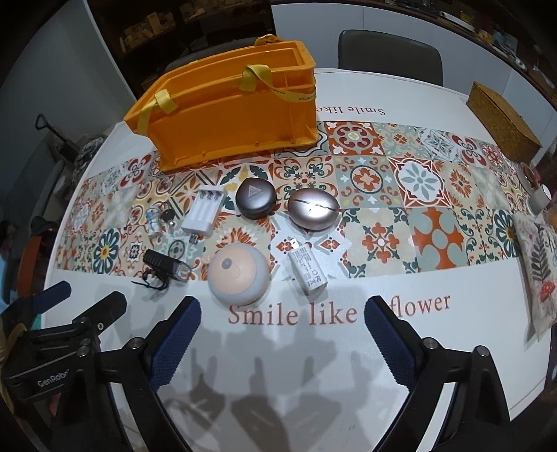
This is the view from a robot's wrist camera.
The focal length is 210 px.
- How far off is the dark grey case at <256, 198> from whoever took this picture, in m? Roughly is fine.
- The camera is separated from the dark grey case at <256, 198> by 0.26 metres.
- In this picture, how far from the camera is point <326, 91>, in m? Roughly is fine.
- In this image, the depth of point <326, 91> is roughly 0.41 metres.
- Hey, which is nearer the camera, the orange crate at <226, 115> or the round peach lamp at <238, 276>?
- Comparing the orange crate at <226, 115> and the round peach lamp at <238, 276>, the smaller distance from the camera belongs to the round peach lamp.
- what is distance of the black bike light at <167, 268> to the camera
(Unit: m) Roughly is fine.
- The black bike light at <167, 268> appears at a camera distance of 0.24 metres.
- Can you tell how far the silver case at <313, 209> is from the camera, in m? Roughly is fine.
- In camera coordinates, the silver case at <313, 209> has a depth of 0.25 metres.
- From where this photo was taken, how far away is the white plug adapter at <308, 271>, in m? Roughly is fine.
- The distance from the camera to the white plug adapter at <308, 271> is 0.21 metres.
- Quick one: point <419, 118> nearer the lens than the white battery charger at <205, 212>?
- no
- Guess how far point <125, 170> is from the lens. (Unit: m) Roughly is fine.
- Measured from the camera, point <125, 170> is 0.40 metres away.
